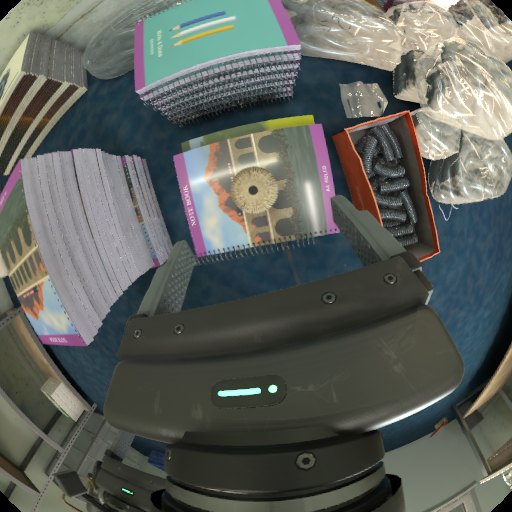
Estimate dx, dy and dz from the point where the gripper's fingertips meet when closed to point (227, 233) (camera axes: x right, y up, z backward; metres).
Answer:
(-0.056, 0.023, -0.243)

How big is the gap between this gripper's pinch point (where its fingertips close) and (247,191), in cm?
16.6

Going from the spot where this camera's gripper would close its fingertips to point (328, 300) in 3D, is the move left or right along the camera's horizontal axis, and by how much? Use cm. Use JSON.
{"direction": "right", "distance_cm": 1.9}

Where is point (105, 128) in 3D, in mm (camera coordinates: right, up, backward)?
(-456, 386, -434)

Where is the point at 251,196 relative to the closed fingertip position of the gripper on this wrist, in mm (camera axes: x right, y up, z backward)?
(-8, 68, -149)

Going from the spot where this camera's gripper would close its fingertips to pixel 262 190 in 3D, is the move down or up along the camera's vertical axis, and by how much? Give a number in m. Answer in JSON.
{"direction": "up", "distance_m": 0.076}

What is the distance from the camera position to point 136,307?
0.620 meters

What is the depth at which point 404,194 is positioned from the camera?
420mm

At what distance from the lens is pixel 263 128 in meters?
0.341

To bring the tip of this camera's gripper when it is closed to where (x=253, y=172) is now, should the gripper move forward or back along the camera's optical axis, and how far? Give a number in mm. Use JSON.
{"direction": "forward", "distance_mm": 138}

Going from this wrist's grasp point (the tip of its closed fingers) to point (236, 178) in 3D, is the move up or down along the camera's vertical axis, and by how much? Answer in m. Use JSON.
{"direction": "up", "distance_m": 0.095}

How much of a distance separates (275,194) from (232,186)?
0.216 feet

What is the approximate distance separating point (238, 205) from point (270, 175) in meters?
0.066

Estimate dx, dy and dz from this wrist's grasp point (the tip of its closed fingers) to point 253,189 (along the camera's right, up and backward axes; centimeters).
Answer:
(-0.5, 7.8, -14.6)

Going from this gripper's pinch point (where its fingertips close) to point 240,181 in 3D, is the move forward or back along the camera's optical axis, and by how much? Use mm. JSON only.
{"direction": "forward", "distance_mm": 143}

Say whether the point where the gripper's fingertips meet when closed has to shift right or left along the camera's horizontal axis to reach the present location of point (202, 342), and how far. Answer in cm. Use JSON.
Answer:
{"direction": "left", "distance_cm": 1.8}

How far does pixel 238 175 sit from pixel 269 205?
2.55 inches

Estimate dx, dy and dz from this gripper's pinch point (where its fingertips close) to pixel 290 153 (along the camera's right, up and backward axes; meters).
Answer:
(0.060, 0.163, -0.188)

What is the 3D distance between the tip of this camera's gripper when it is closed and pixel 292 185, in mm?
241

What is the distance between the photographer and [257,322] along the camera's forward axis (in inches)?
2.34
